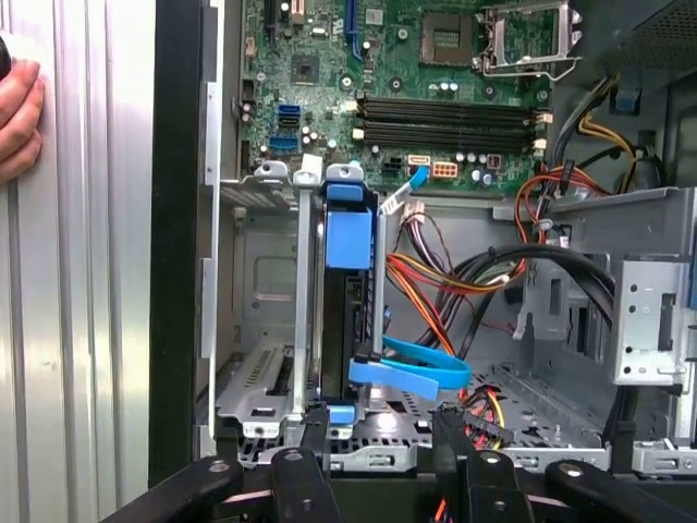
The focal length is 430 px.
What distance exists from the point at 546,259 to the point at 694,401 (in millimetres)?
128

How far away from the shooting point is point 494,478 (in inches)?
3.87

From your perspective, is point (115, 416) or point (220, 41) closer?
point (220, 41)

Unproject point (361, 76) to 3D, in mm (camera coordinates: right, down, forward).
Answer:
(10, -154, 347)

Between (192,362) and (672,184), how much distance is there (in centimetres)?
40.4

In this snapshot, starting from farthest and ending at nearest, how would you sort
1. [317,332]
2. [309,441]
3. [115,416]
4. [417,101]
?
1. [115,416]
2. [417,101]
3. [317,332]
4. [309,441]

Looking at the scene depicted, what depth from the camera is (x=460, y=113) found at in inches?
13.65

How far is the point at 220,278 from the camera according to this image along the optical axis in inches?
12.07

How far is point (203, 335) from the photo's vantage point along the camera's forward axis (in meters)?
0.195

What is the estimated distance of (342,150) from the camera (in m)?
0.348

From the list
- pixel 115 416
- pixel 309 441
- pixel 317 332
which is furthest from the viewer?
pixel 115 416

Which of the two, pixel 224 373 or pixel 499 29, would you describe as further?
pixel 499 29

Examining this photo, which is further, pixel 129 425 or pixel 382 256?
pixel 129 425

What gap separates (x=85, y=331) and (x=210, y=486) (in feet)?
1.078

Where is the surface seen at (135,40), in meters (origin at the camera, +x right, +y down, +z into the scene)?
(-0.175, -0.186, 0.351)

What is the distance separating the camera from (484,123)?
0.347 meters

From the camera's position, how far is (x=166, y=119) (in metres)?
0.183

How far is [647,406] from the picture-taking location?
0.768ft

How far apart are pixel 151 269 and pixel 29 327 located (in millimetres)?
258

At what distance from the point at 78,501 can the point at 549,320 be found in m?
0.418

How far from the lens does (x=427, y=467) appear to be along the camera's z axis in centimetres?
20.4

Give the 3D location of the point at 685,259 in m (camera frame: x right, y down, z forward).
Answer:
(0.171, -0.004, 0.216)

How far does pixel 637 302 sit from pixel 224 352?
0.262m
